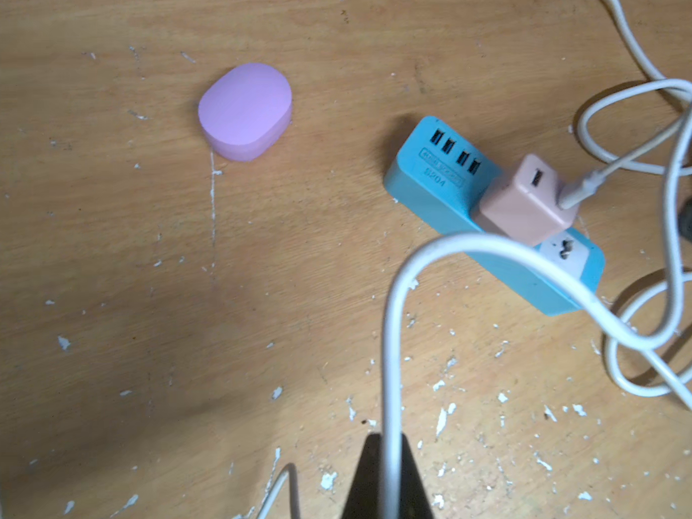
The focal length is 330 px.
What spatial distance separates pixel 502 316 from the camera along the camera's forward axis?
0.742 ft

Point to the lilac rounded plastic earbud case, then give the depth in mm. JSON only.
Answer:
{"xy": [247, 112], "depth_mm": 204}

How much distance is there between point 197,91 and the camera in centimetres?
23.0

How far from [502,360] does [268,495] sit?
16.0cm

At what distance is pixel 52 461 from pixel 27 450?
0.012 meters

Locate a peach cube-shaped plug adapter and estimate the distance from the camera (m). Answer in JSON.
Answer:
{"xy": [523, 205], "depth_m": 0.169}

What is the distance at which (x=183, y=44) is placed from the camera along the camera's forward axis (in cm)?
23.6

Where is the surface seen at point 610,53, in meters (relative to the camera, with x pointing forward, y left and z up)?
(0.318, -0.272, 0.199)

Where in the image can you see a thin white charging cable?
[391, 371]

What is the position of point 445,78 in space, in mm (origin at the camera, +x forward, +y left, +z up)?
(270, -84, 140)

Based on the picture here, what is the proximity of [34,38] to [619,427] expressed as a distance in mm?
449

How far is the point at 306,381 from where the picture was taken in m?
0.196

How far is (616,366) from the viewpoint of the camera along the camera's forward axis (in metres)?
0.224

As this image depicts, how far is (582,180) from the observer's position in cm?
15.1

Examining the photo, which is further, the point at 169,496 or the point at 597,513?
the point at 597,513

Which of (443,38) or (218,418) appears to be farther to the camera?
(443,38)

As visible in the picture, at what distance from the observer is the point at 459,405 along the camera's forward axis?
0.206 m

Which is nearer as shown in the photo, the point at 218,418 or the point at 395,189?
the point at 218,418

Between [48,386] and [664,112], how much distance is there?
527 millimetres

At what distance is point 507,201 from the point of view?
0.572 feet
